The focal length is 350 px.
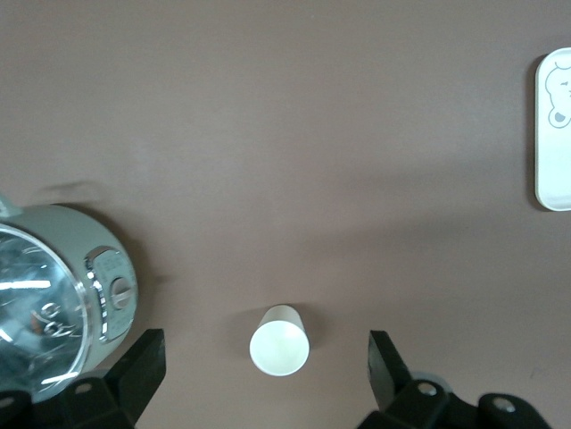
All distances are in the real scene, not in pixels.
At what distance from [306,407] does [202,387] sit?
168 mm

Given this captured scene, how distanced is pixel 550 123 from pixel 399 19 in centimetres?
25.9

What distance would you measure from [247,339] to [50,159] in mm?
399

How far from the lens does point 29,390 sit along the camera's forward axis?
0.441 metres

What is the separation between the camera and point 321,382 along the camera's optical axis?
0.544 m

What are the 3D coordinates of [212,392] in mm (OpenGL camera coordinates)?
(-121, -279, -550)

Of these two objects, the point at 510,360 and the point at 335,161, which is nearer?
the point at 335,161

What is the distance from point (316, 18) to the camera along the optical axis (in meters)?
0.476

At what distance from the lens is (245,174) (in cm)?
50.5

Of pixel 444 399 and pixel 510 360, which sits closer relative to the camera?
pixel 444 399

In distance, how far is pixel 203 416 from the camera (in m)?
0.555

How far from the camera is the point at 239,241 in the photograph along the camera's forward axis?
1.701 ft

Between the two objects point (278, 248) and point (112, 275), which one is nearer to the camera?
point (112, 275)

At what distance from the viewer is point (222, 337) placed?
1.765 ft

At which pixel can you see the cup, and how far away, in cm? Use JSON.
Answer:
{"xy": [279, 340], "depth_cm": 44.7}

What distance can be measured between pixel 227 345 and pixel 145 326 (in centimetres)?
13.2

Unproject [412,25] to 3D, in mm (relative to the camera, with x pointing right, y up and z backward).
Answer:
(172, 267, -475)

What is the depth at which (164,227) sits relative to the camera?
1.698 ft
